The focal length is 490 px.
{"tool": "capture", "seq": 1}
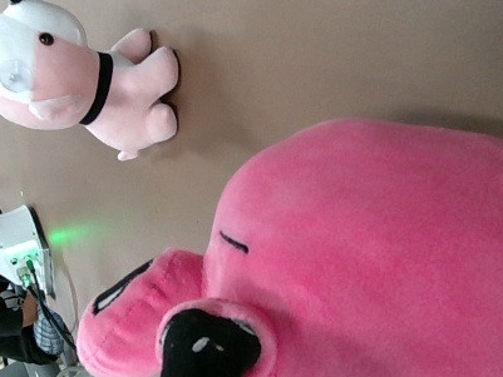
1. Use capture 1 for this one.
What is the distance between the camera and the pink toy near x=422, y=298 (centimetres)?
15.7
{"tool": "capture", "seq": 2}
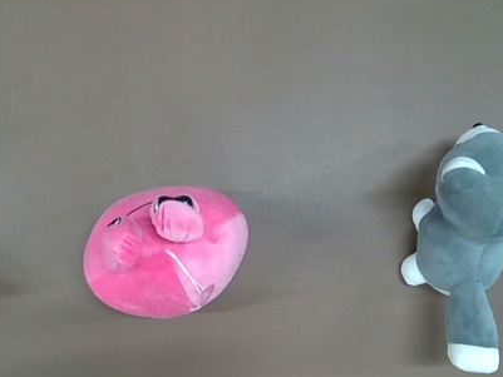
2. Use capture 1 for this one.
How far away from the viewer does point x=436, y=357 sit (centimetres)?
15.5
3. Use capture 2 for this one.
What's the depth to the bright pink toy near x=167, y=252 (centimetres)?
47.8
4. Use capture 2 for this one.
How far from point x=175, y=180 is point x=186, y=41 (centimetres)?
18.1
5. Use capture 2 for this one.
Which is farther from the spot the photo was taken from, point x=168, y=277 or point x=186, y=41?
point x=186, y=41
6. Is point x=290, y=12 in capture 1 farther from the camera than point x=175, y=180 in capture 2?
no
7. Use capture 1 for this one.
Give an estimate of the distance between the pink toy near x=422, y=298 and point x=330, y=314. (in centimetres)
3.0
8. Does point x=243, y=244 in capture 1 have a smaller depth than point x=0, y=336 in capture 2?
yes
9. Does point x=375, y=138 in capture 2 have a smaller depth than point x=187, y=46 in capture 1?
no
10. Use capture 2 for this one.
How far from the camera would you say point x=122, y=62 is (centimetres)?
64.4
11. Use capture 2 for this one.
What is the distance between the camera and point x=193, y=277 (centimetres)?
49.8
